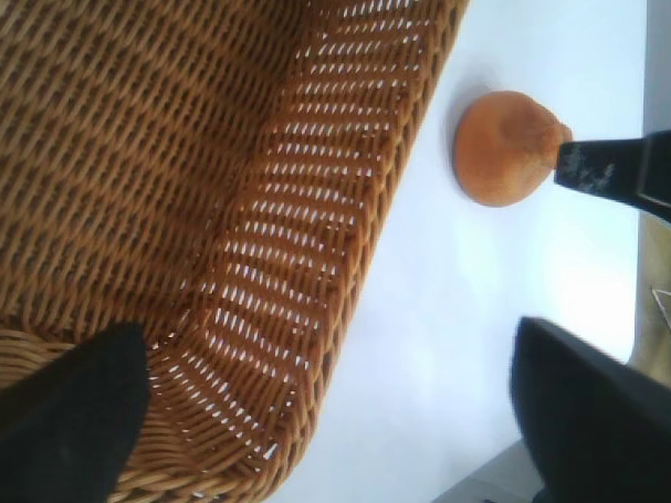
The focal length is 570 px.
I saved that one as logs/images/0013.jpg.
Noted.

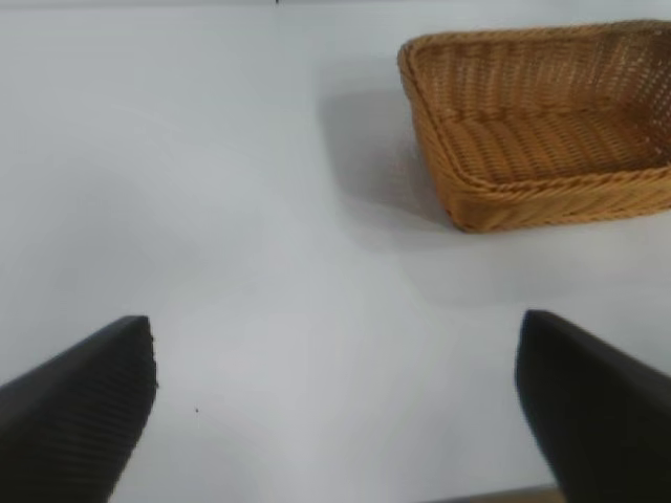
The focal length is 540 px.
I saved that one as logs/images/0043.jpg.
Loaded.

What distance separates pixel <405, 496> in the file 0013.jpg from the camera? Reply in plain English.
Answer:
I'd estimate 43.6 cm.
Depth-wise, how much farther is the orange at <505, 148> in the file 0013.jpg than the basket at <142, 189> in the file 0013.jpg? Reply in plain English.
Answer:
It's 14.2 cm farther away.
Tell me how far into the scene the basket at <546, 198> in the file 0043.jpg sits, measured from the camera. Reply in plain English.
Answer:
Close to 39.0 cm.
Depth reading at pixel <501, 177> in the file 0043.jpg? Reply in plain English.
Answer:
About 48.6 cm from the camera.
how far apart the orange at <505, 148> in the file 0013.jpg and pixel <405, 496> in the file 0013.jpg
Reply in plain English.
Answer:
I'd say 26.7 cm.
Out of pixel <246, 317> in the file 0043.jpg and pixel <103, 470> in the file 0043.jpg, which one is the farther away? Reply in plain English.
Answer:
It's pixel <246, 317> in the file 0043.jpg.
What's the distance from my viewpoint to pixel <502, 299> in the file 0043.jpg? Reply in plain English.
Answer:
43.5 cm from the camera.
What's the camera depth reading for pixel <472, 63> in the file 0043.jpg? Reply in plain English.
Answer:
Around 50.9 cm.
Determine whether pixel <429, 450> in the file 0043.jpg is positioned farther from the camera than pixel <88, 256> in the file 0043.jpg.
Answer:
No.
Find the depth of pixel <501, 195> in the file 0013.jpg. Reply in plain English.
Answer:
About 41.6 cm.
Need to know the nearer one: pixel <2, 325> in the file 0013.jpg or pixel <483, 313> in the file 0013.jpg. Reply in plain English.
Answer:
pixel <2, 325> in the file 0013.jpg
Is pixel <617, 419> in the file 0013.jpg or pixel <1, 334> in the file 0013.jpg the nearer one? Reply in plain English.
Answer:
Looks like pixel <617, 419> in the file 0013.jpg.
